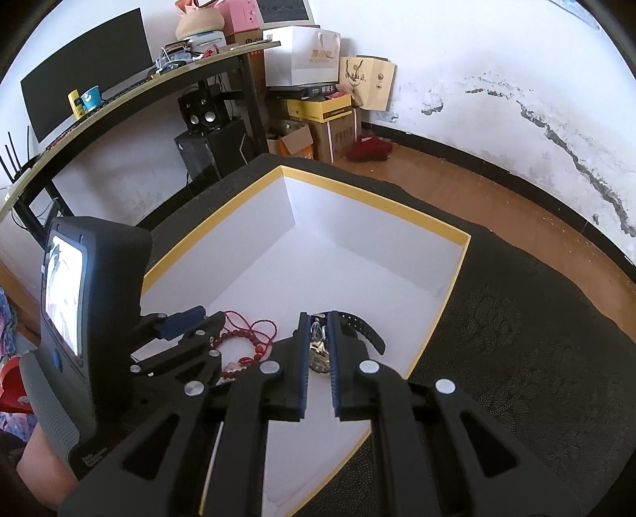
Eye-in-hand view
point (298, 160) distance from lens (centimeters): 53.3
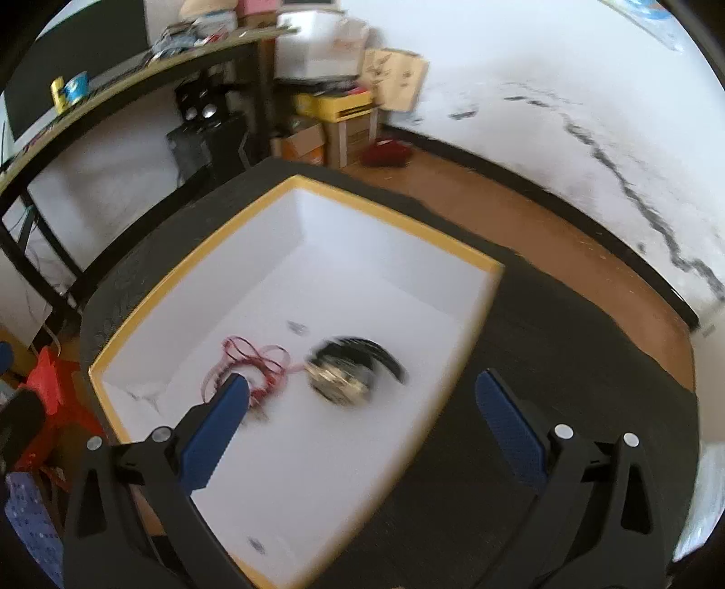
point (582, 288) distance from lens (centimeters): 94.8
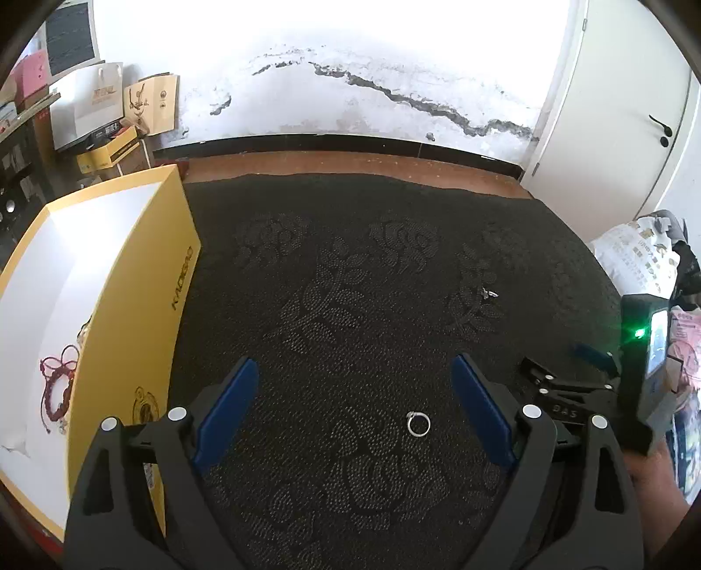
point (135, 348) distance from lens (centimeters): 13.4
